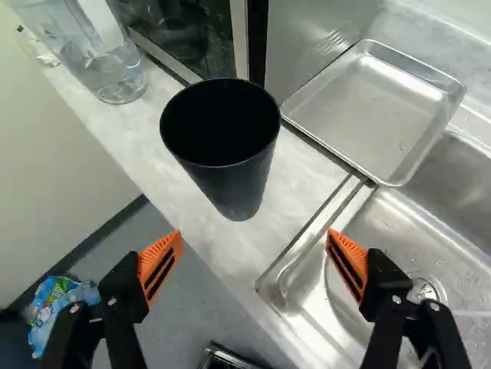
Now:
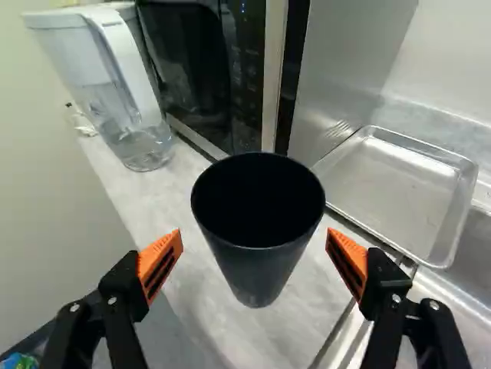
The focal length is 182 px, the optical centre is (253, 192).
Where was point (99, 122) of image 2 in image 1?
[57, 47]
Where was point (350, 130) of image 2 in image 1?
[345, 44]
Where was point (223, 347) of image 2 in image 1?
[214, 248]
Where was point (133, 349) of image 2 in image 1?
on the gripper
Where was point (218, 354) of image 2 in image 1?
[210, 253]
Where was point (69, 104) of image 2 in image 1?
[20, 29]
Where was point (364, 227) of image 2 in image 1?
[337, 154]
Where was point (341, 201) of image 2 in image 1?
[321, 129]
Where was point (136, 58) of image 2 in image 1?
out of view
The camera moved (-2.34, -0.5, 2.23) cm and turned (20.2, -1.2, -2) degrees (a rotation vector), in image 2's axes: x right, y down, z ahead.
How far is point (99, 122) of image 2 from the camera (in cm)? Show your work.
Same point in image 1: (57, 47)
Lens distortion: too large to triangulate
Depth ≈ 31.3 cm
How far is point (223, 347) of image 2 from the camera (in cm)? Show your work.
Same point in image 1: (214, 248)
Lens distortion: small
With the camera's turn undone = (214, 248) rotated by (-20.2, 1.2, 2) degrees = (207, 328)
Parallax in y = 328 − 347 = -19 px
Pixels from centre = 328 − 192 = 136 px
Depth = (focal length × move down − pixels from centre × move ahead) / parallax = (182 × (-0.5) − 136 × 2.23) / (-19) = (-91 − 303.28) / (-19) = -394.28 / (-19) = 20.8 cm
